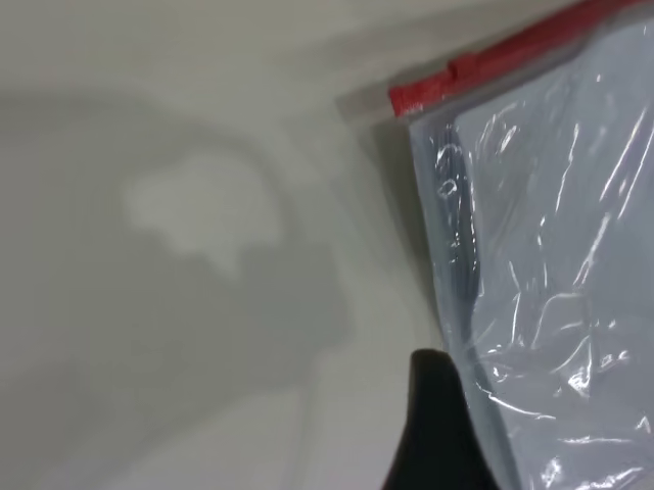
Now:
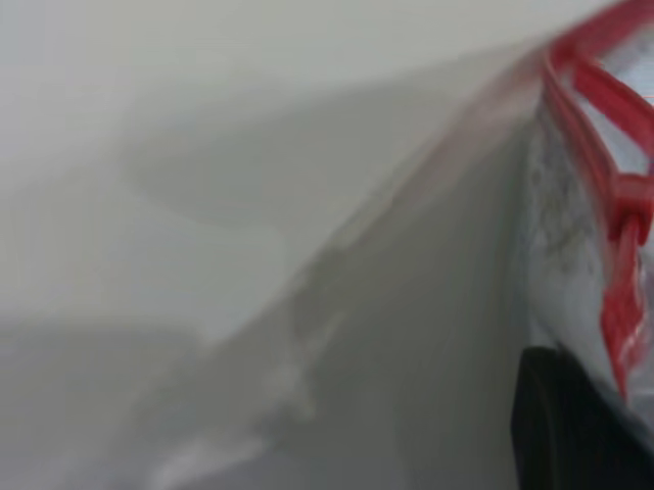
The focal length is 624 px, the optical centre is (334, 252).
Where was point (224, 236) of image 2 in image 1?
[374, 78]
